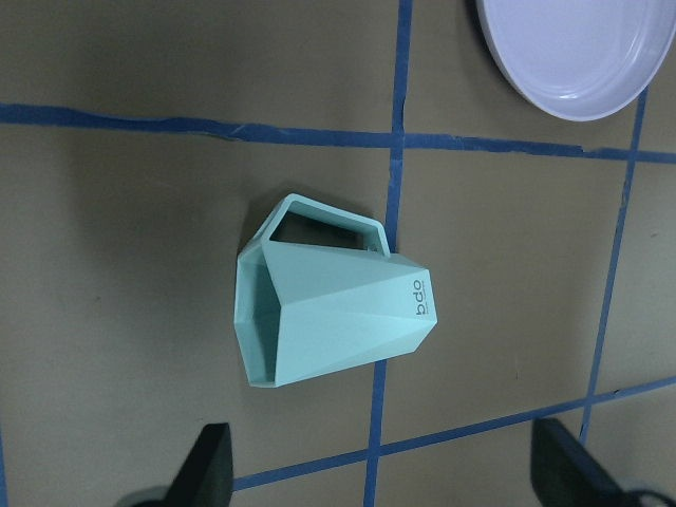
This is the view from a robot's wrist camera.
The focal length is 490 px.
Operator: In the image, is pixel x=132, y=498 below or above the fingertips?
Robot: Below.
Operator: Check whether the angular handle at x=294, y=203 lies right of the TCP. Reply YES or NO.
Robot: NO.
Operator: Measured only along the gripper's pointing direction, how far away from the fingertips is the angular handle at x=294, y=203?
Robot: 0.110 m.
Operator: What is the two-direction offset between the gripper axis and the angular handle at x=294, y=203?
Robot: Left 0.038 m / up 0.073 m.
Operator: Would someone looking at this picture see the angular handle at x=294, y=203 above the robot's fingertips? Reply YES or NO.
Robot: YES.
